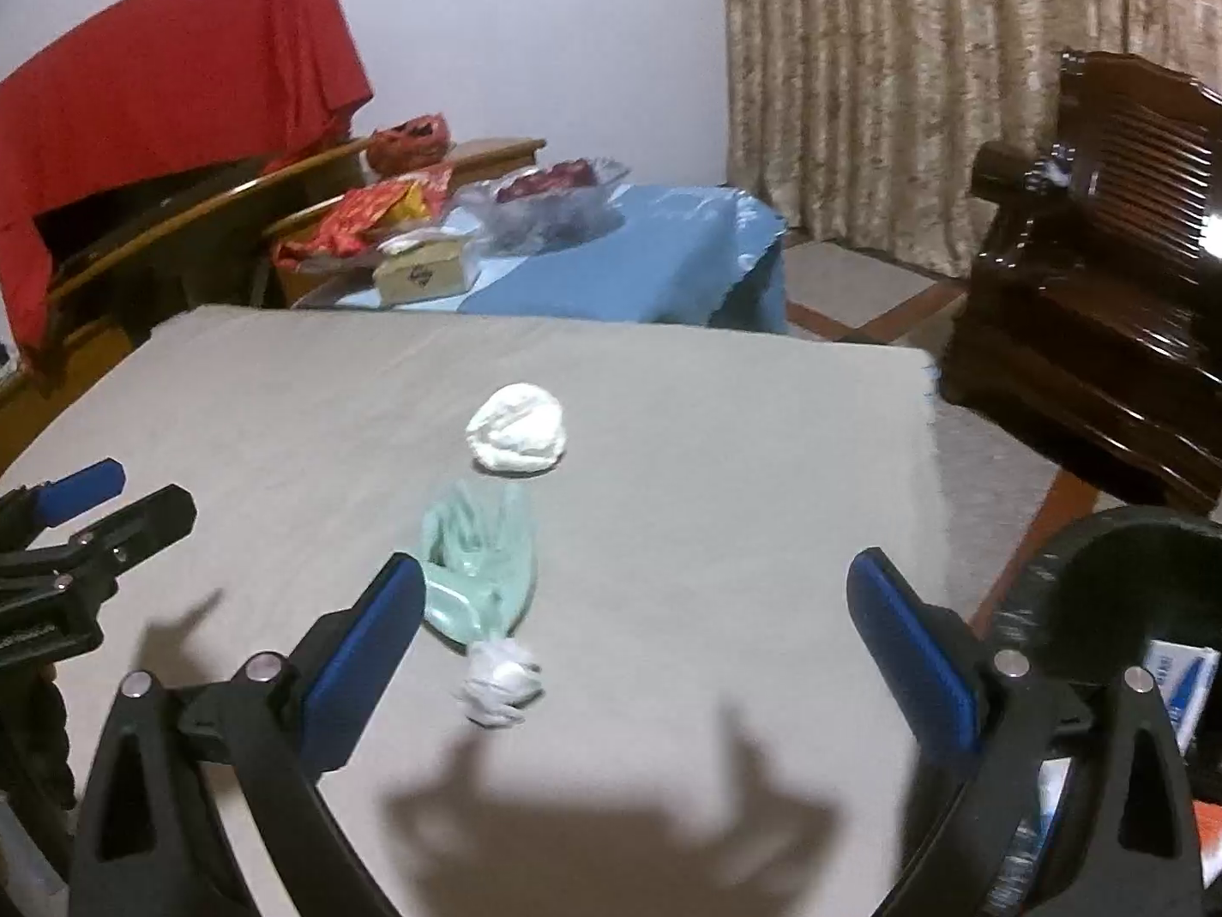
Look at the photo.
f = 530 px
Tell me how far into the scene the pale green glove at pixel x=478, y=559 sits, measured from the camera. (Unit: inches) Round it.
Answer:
10
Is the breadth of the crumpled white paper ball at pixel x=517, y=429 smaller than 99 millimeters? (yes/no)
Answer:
Yes
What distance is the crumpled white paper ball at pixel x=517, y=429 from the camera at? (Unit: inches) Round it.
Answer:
13
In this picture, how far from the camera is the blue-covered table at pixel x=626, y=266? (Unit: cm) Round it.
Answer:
63
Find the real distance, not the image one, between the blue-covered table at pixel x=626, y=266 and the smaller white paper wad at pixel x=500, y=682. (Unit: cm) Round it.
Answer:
53
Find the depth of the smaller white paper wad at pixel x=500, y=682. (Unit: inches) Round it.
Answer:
8
